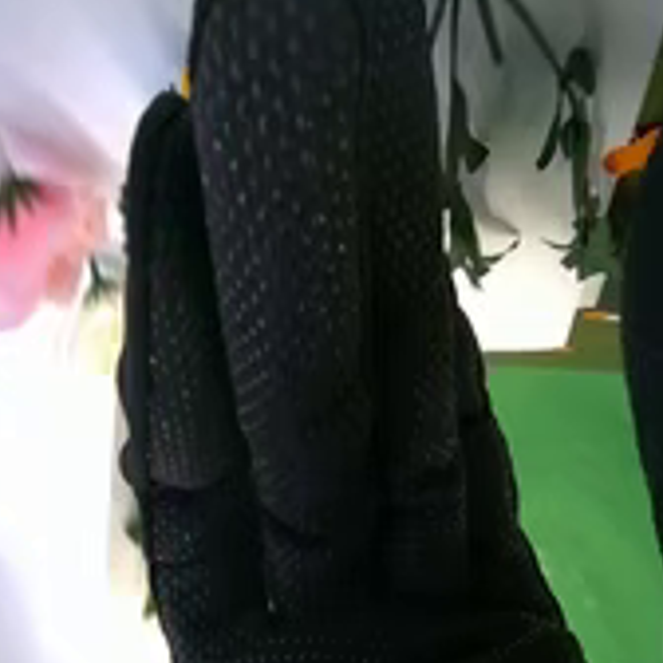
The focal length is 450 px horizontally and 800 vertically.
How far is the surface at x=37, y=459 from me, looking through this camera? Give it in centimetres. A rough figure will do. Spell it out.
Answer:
Three hundred four centimetres
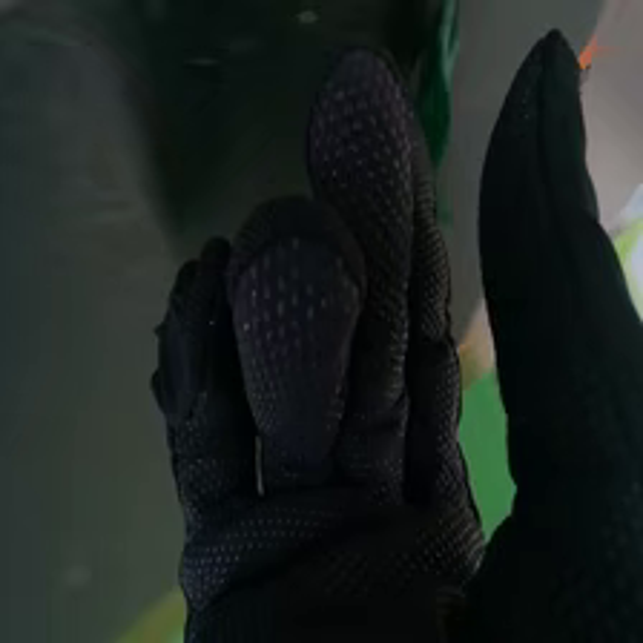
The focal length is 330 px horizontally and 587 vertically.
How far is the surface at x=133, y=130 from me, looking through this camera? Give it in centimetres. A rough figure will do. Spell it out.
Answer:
Eleven centimetres
